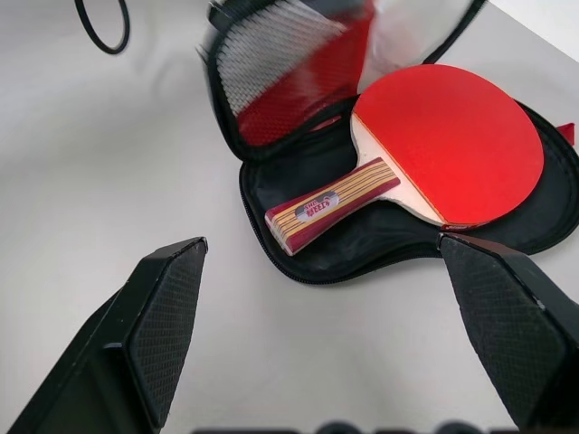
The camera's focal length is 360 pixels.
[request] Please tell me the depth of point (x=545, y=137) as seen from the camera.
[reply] The range from the camera to point (x=545, y=137) is 29.1cm.
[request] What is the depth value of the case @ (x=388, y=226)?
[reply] Relative to the camera, the case @ (x=388, y=226) sits at a depth of 23.7cm.
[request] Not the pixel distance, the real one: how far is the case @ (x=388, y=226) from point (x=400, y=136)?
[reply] Point (x=400, y=136) lies at a distance from the case @ (x=388, y=226) of about 7.4cm.
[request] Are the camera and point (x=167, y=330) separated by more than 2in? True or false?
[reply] true
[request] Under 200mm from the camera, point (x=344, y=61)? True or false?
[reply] false
